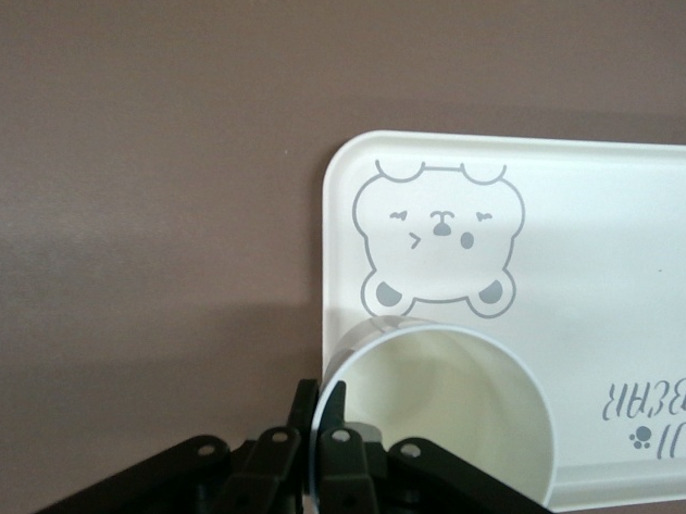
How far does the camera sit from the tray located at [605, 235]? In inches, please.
10.1
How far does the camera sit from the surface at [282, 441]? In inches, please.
4.7
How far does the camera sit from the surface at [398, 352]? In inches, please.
9.0
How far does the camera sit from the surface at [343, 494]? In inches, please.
3.5
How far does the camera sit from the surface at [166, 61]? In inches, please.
8.6
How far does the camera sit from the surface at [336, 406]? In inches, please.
5.5
